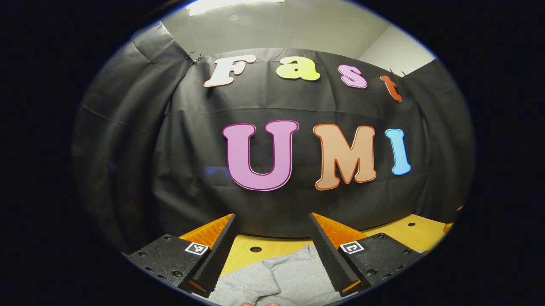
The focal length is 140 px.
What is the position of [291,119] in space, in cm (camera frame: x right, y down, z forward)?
(8.1, -17.2, 56.5)

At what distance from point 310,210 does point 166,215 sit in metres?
0.70

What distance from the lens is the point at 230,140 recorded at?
1.851 feet

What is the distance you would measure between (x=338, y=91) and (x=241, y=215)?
32.42 inches

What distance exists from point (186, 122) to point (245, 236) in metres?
0.73

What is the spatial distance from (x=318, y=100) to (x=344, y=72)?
340mm

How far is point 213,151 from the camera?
1.859ft

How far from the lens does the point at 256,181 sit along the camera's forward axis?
536 millimetres

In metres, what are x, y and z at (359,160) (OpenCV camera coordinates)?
(0.378, 0.032, 0.507)

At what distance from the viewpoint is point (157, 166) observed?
49.8cm

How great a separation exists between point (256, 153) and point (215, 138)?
20.7 cm

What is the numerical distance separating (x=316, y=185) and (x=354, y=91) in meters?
0.60

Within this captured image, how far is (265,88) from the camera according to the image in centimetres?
59.3

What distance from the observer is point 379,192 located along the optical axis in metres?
0.46

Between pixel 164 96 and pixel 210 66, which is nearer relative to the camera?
pixel 164 96

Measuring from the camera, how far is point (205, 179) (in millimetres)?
551

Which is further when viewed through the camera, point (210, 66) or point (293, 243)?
point (210, 66)

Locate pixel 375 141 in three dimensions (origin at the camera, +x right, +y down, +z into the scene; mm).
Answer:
(485, -68, 509)

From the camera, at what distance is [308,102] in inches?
22.66

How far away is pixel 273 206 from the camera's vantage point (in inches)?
20.84
